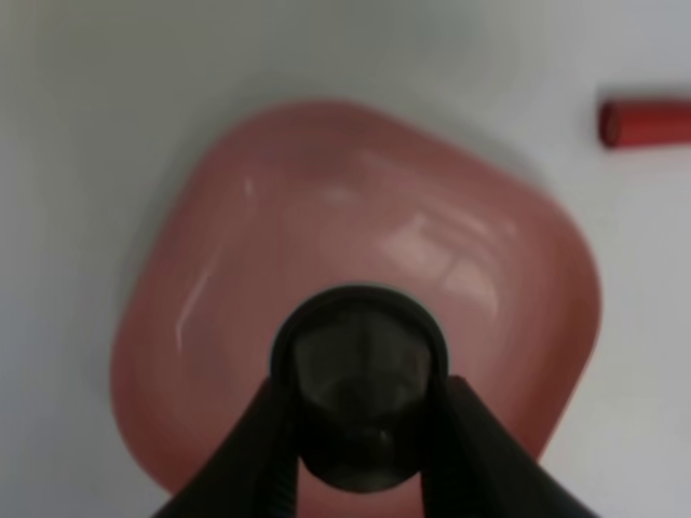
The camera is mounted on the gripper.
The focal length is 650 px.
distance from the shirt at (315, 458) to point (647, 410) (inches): Not in this picture.
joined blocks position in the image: Not in frame.
